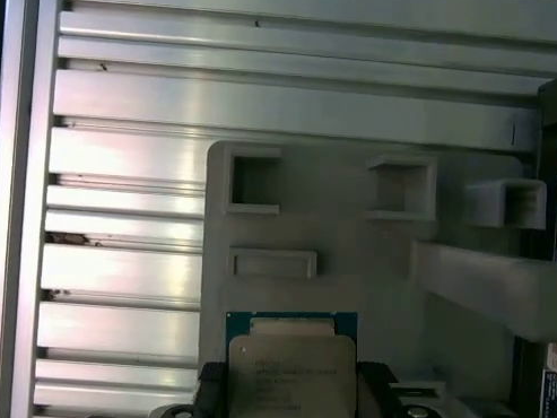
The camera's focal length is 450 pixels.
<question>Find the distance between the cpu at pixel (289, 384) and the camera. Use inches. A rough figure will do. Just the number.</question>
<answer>6</answer>
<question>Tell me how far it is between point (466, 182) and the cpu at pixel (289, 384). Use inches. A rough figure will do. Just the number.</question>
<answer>8</answer>
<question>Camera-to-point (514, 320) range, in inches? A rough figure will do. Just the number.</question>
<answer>7</answer>
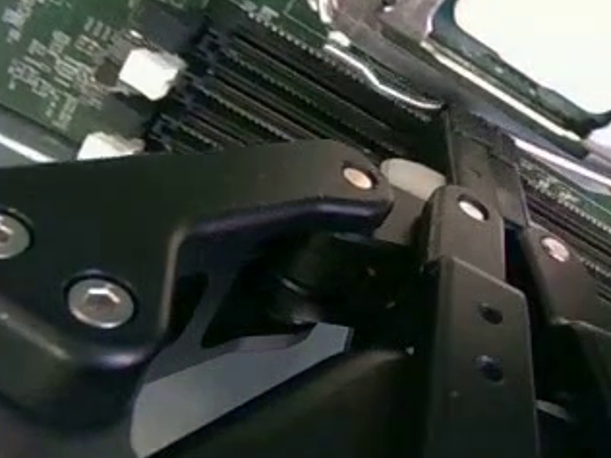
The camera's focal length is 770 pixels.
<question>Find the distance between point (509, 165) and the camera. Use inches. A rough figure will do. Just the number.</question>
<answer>6</answer>
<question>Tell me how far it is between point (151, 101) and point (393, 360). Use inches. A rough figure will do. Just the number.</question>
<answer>3</answer>
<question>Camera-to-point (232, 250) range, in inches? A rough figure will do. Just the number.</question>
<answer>4</answer>
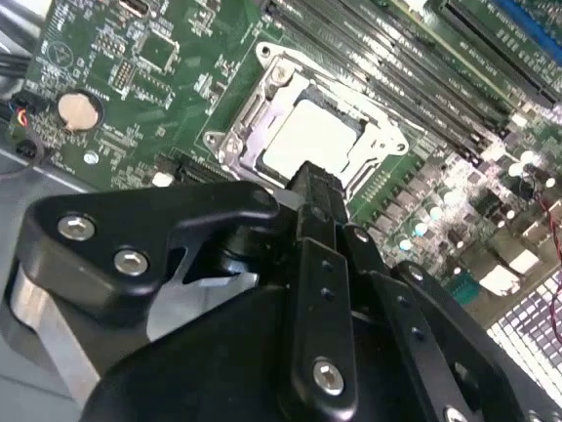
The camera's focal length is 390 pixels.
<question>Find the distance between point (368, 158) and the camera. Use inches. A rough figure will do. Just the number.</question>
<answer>9</answer>
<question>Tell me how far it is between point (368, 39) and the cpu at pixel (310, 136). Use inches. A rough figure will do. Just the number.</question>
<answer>2</answer>
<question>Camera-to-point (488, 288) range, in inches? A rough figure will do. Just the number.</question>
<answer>10</answer>
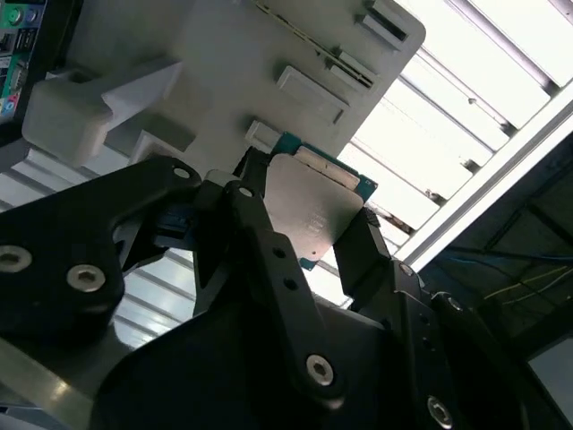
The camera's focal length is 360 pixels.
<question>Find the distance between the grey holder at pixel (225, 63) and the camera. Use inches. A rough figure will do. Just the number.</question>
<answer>10</answer>
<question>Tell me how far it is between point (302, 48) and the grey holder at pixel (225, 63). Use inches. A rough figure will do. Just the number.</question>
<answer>2</answer>
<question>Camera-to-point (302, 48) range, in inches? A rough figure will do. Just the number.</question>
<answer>10</answer>
